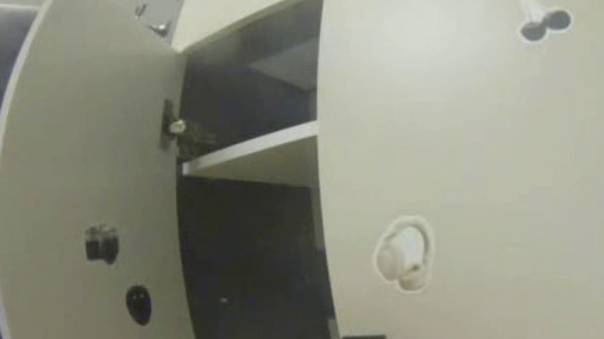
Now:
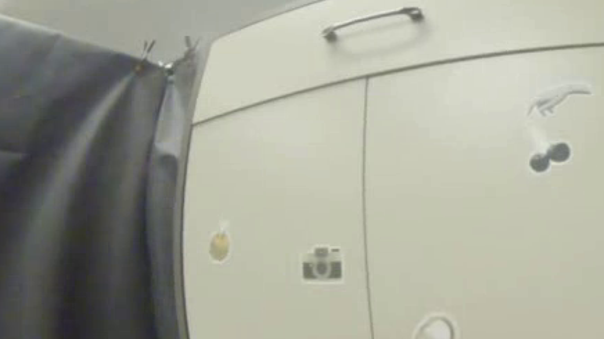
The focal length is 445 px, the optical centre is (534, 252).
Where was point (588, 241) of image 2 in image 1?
[599, 124]
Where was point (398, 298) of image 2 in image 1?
[372, 206]
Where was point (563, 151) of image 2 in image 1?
[561, 19]
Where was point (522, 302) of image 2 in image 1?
[521, 201]
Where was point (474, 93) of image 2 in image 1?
out of view
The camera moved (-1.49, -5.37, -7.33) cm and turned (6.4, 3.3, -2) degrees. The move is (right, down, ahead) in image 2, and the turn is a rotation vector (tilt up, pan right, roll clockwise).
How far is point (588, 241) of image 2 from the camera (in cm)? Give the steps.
In image 1: (599, 124)
Lens distortion: too large to triangulate
Estimated depth ≈ 37.1 cm
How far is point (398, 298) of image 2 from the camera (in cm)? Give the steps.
In image 1: (372, 206)
Lens distortion: too large to triangulate
Estimated depth ≈ 37.6 cm
